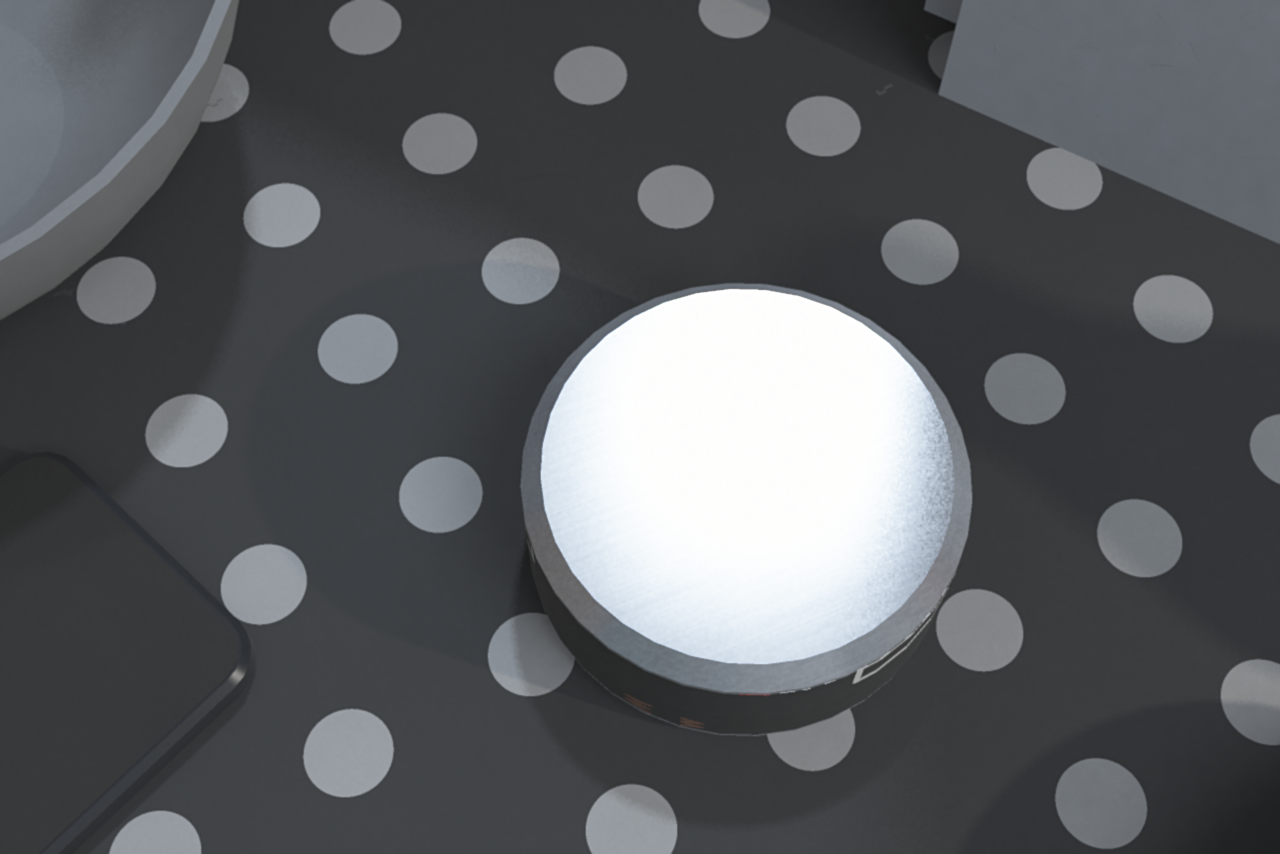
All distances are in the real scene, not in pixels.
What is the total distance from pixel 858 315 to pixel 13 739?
0.181 meters

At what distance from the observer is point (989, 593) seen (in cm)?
33.2

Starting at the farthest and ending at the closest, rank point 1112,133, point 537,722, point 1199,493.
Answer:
point 1112,133, point 1199,493, point 537,722

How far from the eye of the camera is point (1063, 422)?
13.76 inches

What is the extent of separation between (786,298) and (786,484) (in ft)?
0.132

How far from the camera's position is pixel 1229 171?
0.360 meters

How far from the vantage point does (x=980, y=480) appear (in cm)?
34.3

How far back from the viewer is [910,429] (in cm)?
31.0

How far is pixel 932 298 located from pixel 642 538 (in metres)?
0.103

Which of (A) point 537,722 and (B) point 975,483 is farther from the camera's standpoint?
(B) point 975,483

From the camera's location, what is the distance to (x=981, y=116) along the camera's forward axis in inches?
15.18

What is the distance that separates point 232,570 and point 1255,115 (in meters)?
0.232

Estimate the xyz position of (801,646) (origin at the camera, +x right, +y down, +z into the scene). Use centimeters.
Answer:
(2.9, 3.9, 29.0)

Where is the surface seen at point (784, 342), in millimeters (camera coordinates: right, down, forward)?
(28, -16, 318)

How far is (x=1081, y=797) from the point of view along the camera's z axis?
1.028ft

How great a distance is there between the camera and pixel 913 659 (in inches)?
12.83

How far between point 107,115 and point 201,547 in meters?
0.110

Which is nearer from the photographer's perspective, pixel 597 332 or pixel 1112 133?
pixel 597 332

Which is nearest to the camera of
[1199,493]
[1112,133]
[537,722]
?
[537,722]

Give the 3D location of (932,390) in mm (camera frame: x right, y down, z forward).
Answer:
(56, -7, 315)

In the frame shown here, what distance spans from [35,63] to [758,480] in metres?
0.208

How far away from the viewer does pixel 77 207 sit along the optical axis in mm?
298

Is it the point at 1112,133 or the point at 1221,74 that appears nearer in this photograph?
the point at 1221,74
